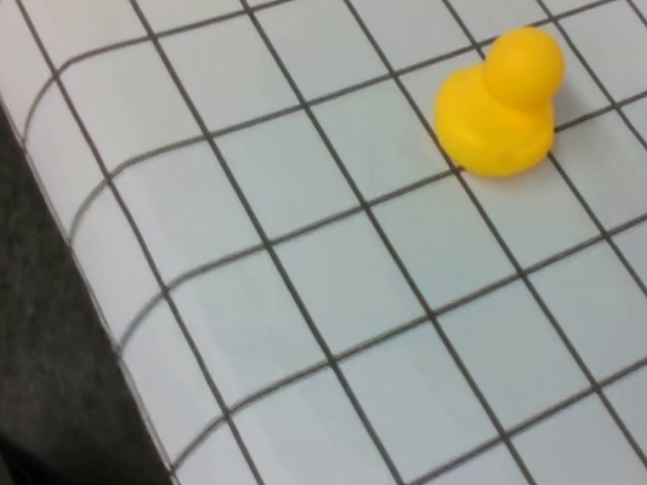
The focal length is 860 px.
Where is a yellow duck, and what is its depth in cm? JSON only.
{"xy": [503, 105], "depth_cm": 38.0}
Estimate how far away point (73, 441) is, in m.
1.13
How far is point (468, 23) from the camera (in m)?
0.44
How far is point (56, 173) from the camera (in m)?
0.38
